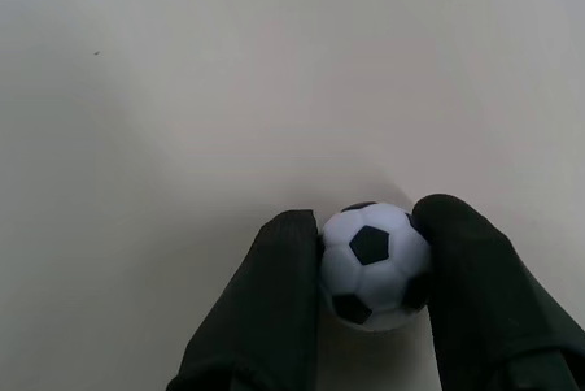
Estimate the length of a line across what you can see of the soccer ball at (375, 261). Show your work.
True span ≈ 2.2 cm
Edge pixels: (375, 203), (375, 330)
Span in the image = 330 − 203 = 127 px
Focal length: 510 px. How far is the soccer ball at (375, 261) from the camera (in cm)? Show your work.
Depth = focal length × true span ÷ span in the image = 510 × 2.2 ÷ 127 = 8.8 cm
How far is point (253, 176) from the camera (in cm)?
11.0
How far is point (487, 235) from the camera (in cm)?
7.6
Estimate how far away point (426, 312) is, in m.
0.098
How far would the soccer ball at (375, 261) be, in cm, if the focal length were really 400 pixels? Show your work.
Depth = focal length × true span ÷ span in the image = 400 × 2.2 ÷ 127 = 6.9 cm
